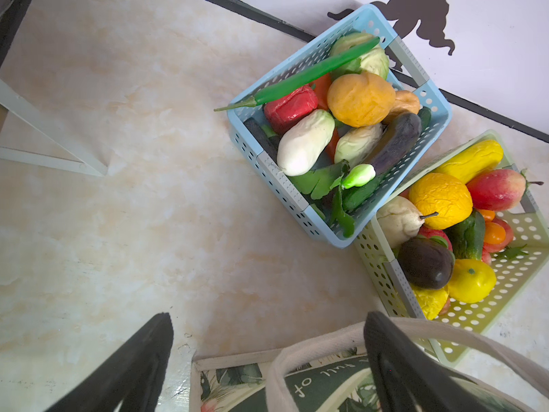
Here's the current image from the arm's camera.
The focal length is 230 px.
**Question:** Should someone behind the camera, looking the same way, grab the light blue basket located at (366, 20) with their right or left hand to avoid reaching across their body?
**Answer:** Right

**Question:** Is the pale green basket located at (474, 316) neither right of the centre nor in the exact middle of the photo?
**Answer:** No

